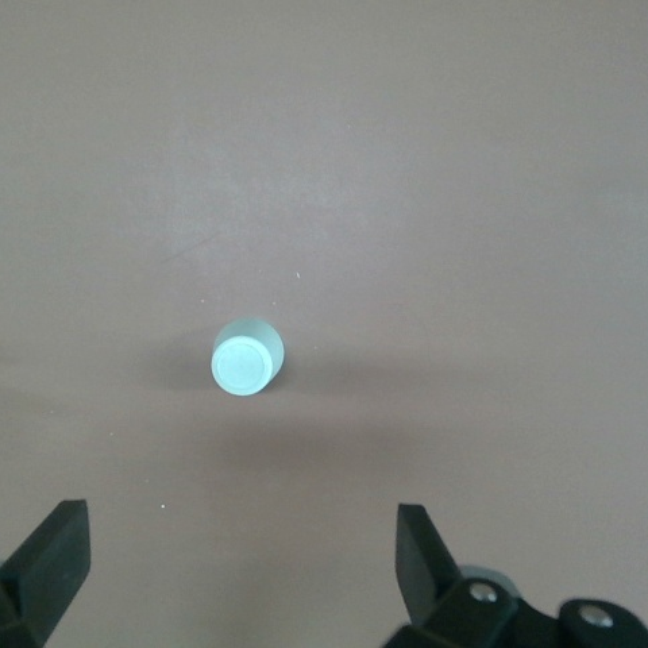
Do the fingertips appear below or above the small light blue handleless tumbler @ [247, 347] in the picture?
below

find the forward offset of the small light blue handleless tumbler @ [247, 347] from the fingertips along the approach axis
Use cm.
32

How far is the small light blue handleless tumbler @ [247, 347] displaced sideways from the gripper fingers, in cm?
2 left

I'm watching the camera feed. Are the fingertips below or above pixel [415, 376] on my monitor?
below

